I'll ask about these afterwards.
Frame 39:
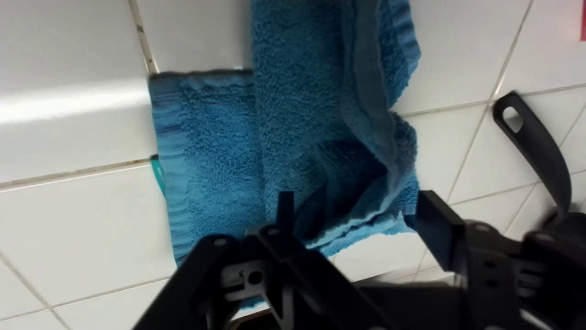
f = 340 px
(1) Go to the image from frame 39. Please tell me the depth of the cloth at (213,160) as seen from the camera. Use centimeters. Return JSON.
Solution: {"answer_cm": 19.5}
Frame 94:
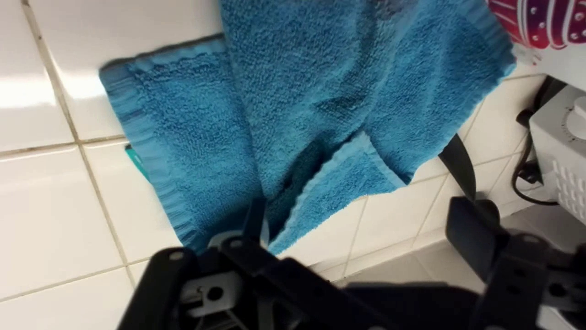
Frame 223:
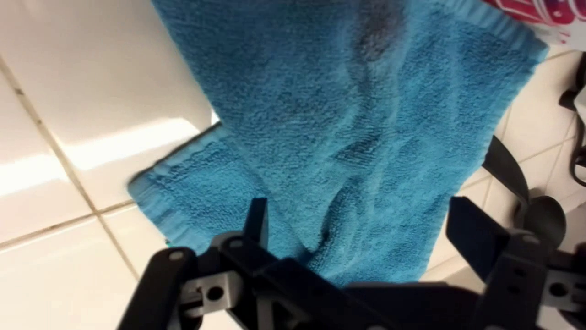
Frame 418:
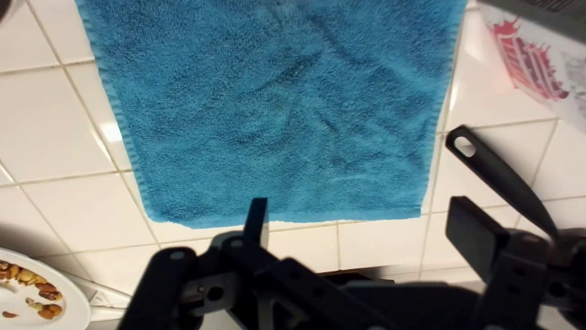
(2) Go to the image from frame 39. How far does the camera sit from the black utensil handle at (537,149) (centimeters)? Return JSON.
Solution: {"answer_cm": 26.1}
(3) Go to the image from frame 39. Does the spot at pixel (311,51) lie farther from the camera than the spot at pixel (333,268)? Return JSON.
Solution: {"answer": true}
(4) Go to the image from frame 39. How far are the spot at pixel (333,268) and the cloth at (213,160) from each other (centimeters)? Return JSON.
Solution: {"answer_cm": 12.1}
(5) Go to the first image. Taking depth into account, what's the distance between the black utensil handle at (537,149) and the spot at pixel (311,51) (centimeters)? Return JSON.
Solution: {"answer_cm": 20.9}
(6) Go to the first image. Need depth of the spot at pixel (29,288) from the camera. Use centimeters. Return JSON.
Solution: {"answer_cm": 22.5}
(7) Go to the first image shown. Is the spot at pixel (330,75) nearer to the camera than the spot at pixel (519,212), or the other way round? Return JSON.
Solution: {"answer": "spot at pixel (330,75)"}
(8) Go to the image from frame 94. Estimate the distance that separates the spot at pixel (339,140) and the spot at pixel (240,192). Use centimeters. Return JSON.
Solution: {"answer_cm": 8.3}
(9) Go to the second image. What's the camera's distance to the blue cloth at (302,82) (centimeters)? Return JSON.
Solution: {"answer_cm": 19.1}
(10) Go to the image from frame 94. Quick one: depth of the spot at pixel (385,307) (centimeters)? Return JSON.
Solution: {"answer_cm": 8.8}
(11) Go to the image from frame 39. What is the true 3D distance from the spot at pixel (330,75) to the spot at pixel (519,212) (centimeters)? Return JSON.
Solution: {"answer_cm": 32.1}
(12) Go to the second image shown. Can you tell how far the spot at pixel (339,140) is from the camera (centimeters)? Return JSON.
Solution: {"answer_cm": 22.8}
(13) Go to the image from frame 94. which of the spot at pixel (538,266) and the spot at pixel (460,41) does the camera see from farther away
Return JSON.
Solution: {"answer": "spot at pixel (460,41)"}
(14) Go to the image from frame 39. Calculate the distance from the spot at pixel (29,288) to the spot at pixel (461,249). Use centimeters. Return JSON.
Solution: {"answer_cm": 26.5}
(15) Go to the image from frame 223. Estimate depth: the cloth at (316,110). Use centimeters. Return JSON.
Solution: {"answer_cm": 18.3}
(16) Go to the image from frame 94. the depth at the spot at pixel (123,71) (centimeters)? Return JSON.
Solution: {"answer_cm": 16.9}
